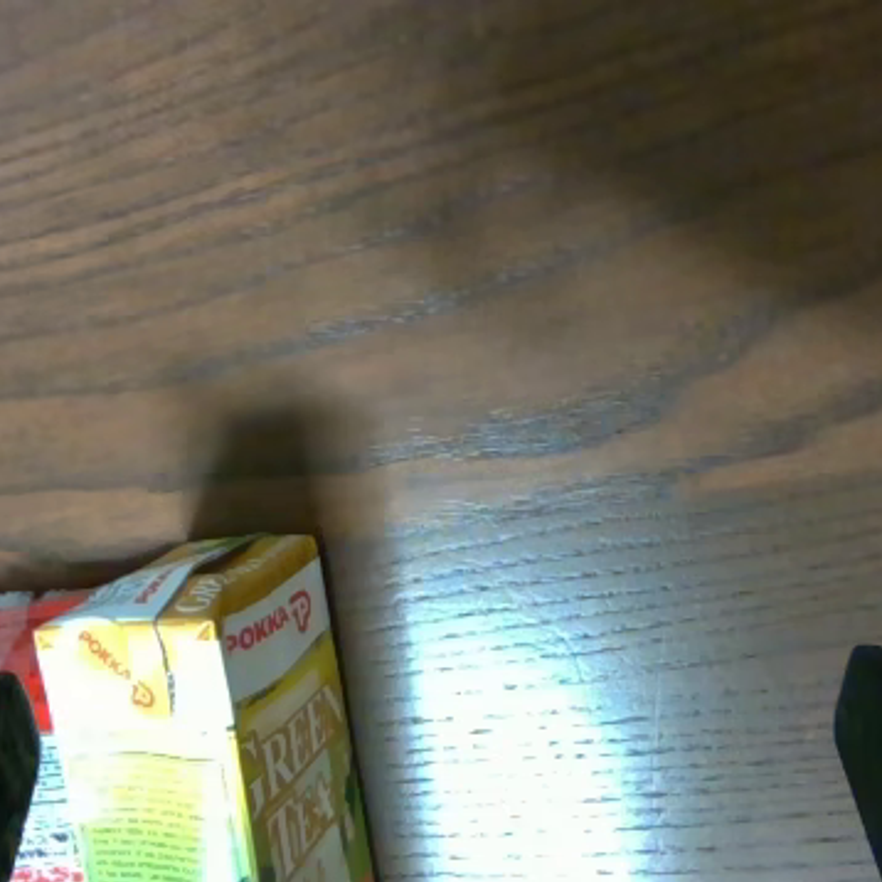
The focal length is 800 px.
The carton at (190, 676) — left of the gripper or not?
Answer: Yes
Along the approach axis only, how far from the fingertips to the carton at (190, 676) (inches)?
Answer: ~1.5 inches
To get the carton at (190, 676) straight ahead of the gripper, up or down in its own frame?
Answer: Down
